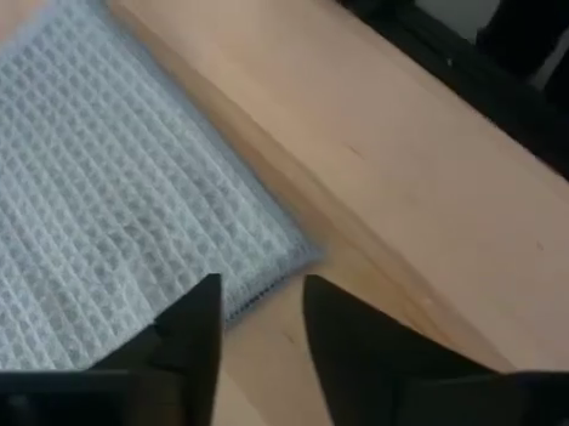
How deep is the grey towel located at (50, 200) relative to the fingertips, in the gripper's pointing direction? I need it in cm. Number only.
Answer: 7.2
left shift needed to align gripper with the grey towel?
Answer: yes
